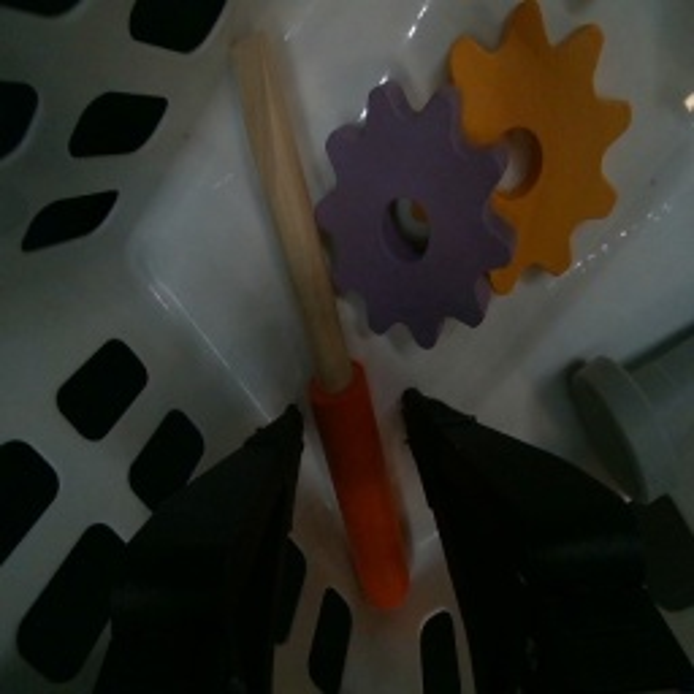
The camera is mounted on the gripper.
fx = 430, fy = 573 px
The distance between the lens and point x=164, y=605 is 7 cm.
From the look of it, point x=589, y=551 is 7 cm from the camera.
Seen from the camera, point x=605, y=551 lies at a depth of 7 cm.
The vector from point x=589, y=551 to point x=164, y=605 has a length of 7 cm.
